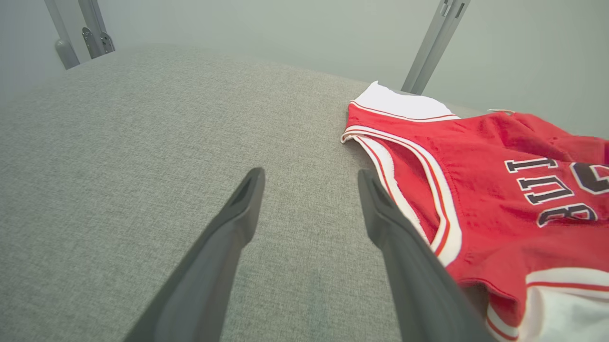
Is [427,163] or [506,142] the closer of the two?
[427,163]

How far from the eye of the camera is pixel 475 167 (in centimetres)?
21.5

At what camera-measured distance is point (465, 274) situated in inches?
5.29

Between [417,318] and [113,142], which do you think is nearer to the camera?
[417,318]

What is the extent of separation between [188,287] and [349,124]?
0.232 m

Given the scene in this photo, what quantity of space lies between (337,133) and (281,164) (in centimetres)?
8.3

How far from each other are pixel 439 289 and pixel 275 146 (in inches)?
7.55

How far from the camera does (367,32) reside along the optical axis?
0.632 meters

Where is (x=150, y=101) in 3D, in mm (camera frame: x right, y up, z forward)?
(-172, 69, 257)

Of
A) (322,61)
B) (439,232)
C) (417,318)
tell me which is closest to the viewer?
(417,318)

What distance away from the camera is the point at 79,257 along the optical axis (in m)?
0.141

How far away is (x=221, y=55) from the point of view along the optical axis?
39.0cm

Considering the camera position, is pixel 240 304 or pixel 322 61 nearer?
pixel 240 304

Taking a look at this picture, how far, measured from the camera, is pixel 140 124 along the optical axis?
228 mm

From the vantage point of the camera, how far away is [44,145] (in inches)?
7.64

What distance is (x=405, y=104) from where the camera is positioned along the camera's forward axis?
13.21 inches

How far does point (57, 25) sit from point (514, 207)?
1047 millimetres

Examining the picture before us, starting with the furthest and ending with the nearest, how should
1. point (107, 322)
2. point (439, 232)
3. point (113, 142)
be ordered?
point (113, 142) > point (439, 232) > point (107, 322)

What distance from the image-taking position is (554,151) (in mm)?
225

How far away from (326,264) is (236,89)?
0.242 metres

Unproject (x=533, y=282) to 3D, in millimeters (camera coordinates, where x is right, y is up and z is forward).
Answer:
(151, -79, 144)

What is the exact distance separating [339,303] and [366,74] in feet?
2.263

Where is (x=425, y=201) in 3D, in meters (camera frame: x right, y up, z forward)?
(0.105, -0.034, 0.199)
